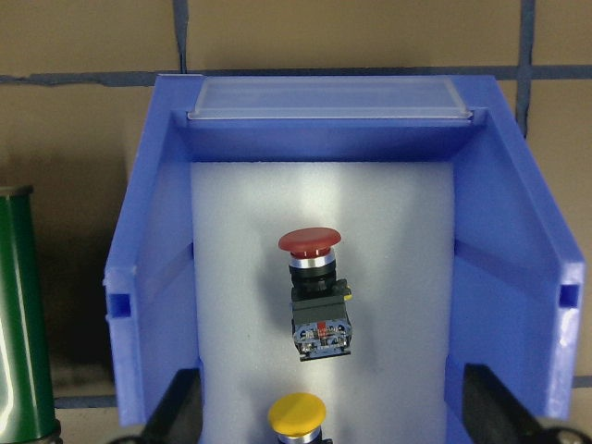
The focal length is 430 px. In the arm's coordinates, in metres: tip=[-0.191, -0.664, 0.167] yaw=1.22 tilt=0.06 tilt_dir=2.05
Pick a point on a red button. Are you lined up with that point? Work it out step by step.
Red button: pixel (307, 242)
Going straight down, the gripper lands at: (311, 306)
Gap right in the picture ≈ -0.002 m
Gap up in the picture ≈ 0.039 m
Picture right, in the arm's axes = (cos(yaw), sin(yaw)) = (cos(1.22), sin(1.22)) = (0.344, 0.939)
Picture up, in the arm's axes = (-sin(yaw), cos(yaw)) = (-0.939, 0.344)
Move = gap right * picture right + gap up * picture up = -0.002 * (0.344, 0.939) + 0.039 * (-0.939, 0.344) = (-0.037, 0.012) m
Target = tip + move = (-0.191, -0.664) + (-0.037, 0.012) = (-0.228, -0.652) m
Distance to move = sqrt((-0.037)^2 + 0.012^2) = 0.039 m
Lined up (within 0.02 m)? 0.039 >= 0.02, so no
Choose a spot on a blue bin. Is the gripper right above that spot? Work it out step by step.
Blue bin: pixel (519, 261)
Going straight down, the gripper lands at: (311, 306)
Gap right in the picture ≈ 0.100 m
Gap up in the picture ≈ 0.032 m
Picture right, in the arm's axes = (cos(yaw), sin(yaw)) = (cos(1.22), sin(1.22)) = (0.344, 0.939)
Picture up, in the arm's axes = (-sin(yaw), cos(yaw)) = (-0.939, 0.344)
Move = gap right * picture right + gap up * picture up = 0.100 * (0.344, 0.939) + 0.032 * (-0.939, 0.344) = (0.004, 0.105) m
Target = tip + move = (-0.191, -0.664) + (0.004, 0.105) = (-0.187, -0.559) m
Distance to move = sqrt(0.004^2 + 0.105^2) = 0.105 m
Lined up (within 0.02 m)? 0.105 >= 0.02, so no
